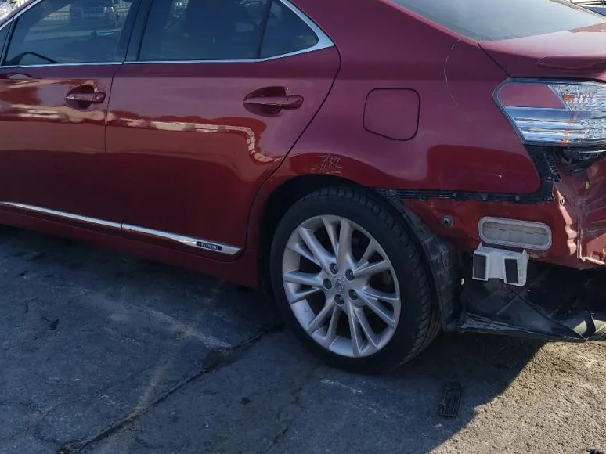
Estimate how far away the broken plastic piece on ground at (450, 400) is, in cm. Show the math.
Endpoints: (454, 381), (446, 418)
True size: about 14.8 cm
Size in the image = sqrt((454 - 446)^2 + (418 - 381)^2) = 38 px
Focal length: about 760 px
Distance = focal length * true size / size in the image = 760 * 14.8 / 38 = 296.0 cm
